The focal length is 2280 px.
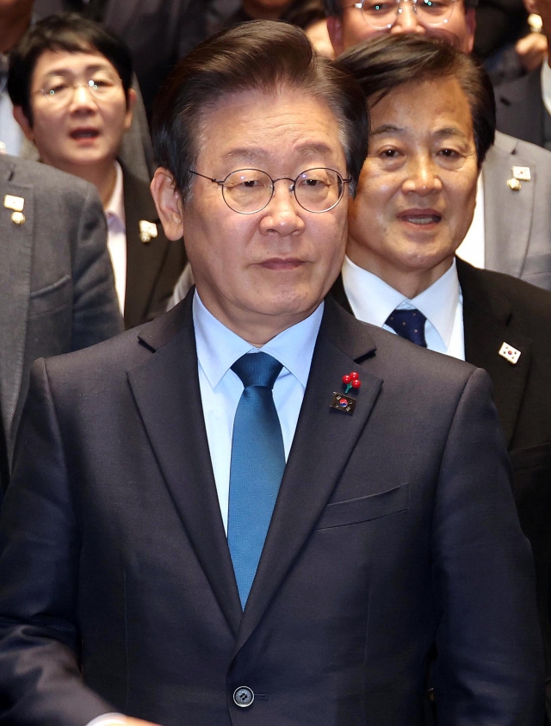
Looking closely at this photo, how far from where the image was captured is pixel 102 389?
3.89 m

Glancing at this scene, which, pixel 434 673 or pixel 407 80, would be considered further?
pixel 407 80

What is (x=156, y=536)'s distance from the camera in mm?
3670

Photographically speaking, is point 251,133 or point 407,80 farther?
point 407,80

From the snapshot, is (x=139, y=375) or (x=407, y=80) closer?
(x=139, y=375)

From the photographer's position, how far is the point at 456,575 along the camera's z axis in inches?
146

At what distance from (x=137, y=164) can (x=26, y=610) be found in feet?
15.3

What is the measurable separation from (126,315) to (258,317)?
108 inches

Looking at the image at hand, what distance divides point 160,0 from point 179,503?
5.21 metres

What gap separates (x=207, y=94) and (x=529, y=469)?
1.34 m

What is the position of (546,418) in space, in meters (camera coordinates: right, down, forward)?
(0.60, 0.12, 5.07)

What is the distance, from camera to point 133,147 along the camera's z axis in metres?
8.29

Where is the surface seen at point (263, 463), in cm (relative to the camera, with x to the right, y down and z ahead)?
(-2, 17, 378)

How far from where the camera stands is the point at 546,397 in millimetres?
5125

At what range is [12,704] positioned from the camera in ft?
12.0

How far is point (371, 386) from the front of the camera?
12.8 ft

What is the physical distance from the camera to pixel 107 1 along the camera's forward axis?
873 centimetres

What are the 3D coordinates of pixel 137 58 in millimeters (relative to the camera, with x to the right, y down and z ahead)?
(-530, -1170, 8734)

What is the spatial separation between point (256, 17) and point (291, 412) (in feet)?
16.2

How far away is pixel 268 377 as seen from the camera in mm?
3953

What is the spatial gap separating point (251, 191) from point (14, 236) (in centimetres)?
137
